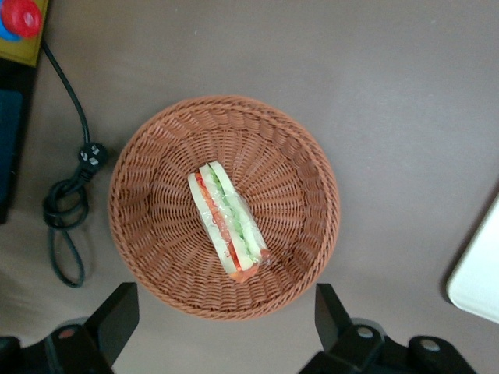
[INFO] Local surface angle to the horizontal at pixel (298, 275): 67 degrees
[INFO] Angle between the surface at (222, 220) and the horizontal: 41 degrees
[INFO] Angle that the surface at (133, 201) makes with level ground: 62 degrees
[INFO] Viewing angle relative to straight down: 11 degrees
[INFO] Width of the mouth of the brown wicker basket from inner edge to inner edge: 27 centimetres
